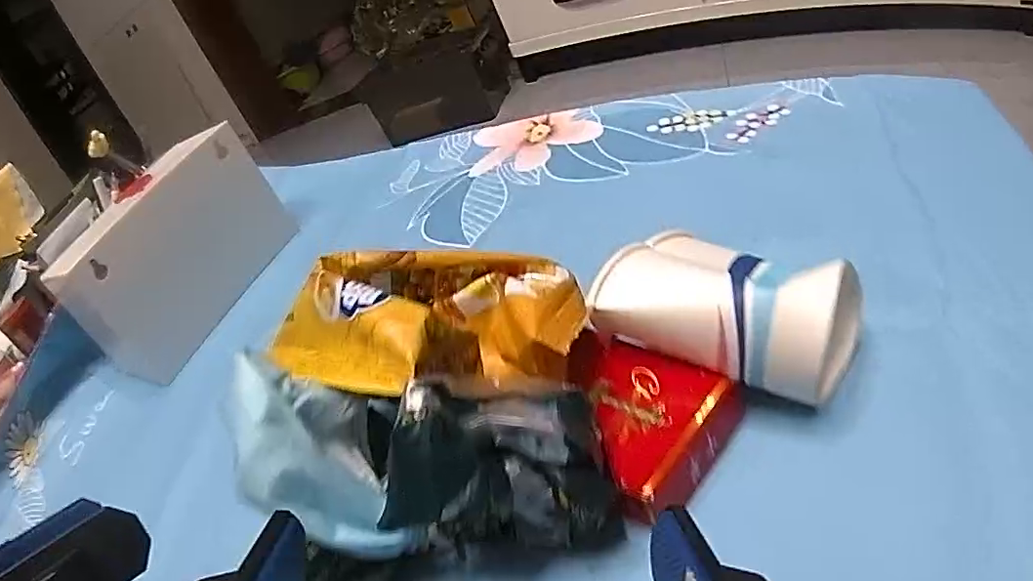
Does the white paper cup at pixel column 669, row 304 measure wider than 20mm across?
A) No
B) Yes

B

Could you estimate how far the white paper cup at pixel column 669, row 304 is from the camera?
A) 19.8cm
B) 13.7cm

A

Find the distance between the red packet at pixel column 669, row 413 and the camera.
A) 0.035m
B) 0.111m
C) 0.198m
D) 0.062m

C

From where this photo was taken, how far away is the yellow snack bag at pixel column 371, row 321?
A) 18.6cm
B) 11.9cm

A

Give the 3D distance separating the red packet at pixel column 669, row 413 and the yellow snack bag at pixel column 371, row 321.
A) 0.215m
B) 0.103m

B

